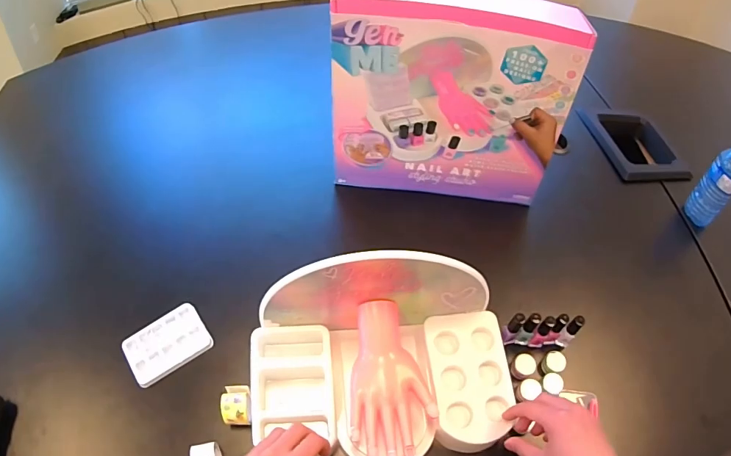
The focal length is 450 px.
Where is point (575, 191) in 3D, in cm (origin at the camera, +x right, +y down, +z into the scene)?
(36.4, -6.9, 72.5)

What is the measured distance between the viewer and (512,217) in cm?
69.7

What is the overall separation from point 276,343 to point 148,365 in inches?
6.85

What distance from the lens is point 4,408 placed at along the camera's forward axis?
1.438ft

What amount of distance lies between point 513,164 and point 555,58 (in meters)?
0.180

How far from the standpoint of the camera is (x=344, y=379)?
1.593 ft

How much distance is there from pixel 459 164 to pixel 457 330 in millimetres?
249

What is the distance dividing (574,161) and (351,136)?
1.426 ft

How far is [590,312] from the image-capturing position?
57.0cm

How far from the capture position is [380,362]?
0.464 metres

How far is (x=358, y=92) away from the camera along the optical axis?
554 millimetres

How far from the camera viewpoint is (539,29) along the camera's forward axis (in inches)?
17.93

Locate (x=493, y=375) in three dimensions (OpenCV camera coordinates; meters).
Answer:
(0.144, 0.163, 0.472)

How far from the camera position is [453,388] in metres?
0.465

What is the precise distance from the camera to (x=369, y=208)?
707 mm

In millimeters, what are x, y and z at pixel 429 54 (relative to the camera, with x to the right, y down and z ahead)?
(75, -206, 504)
